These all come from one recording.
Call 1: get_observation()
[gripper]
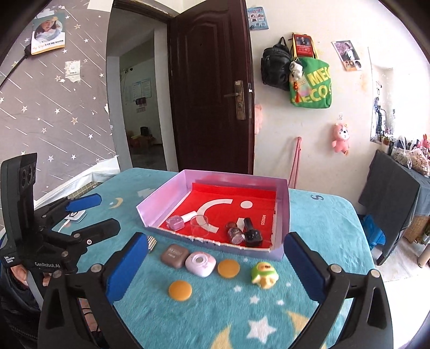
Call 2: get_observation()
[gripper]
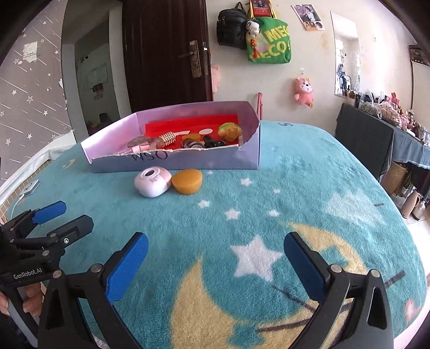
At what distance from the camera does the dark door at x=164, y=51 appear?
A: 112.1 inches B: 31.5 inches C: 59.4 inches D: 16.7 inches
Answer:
B: 31.5 inches
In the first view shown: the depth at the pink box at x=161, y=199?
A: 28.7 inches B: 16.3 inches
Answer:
B: 16.3 inches
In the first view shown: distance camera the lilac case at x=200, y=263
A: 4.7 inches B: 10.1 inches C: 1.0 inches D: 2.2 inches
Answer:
B: 10.1 inches
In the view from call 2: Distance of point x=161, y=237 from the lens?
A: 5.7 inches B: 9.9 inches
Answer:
A: 5.7 inches
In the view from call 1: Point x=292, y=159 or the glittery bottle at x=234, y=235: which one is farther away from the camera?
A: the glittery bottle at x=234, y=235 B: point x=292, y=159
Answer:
B: point x=292, y=159
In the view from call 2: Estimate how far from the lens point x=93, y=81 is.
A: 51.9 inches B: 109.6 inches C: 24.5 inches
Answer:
B: 109.6 inches
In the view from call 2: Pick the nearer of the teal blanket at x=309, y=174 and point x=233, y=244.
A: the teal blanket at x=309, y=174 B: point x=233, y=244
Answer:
B: point x=233, y=244
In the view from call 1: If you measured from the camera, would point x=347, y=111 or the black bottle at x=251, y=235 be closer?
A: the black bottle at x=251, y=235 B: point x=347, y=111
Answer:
A: the black bottle at x=251, y=235
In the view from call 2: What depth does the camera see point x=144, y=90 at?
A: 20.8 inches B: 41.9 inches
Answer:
B: 41.9 inches
